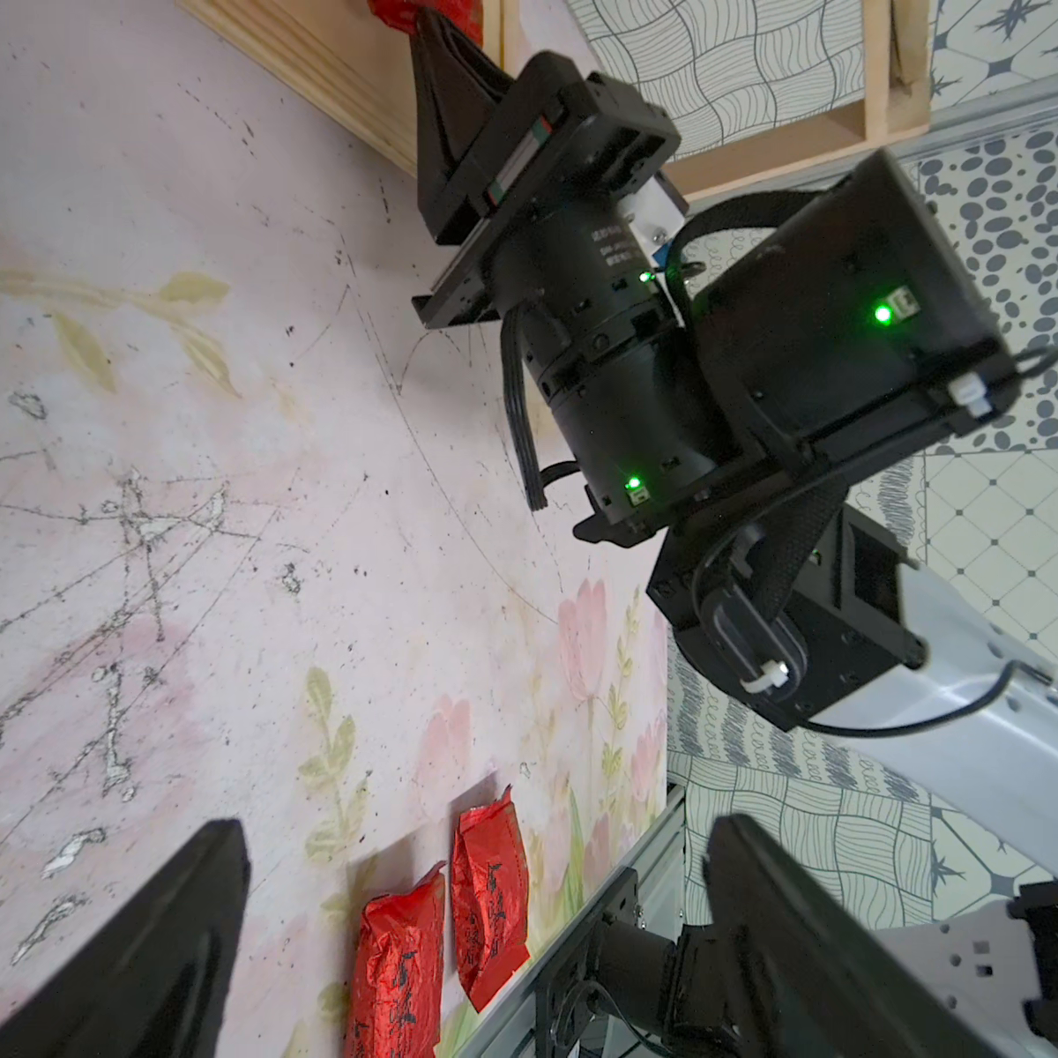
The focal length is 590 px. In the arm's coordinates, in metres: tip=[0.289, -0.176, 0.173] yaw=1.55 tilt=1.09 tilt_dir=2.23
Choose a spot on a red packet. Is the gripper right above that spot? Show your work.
Red packet: pixel (491, 872)
Where the gripper would land: (54, 729)
Offset right in the picture ~ 0.225 m
Offset up in the picture ~ -0.114 m
Picture right, in the arm's axes = (cos(yaw), sin(yaw)) = (cos(1.55), sin(1.55)) = (0.021, 1.000)
Picture up, in the arm's axes = (-sin(yaw), cos(yaw)) = (-1.000, 0.021)
Move = offset right * picture right + offset up * picture up = 0.225 * (0.021, 1.000) + (-0.114) * (-1.000, 0.021) = (0.119, 0.223) m
New position = tip + move = (0.289, -0.176) + (0.119, 0.223) = (0.408, 0.047) m
Distance to move = sqrt(0.119**2 + 0.223**2) = 0.253 m
Lined up (within 0.02 m)? 0.253 >= 0.02, so no
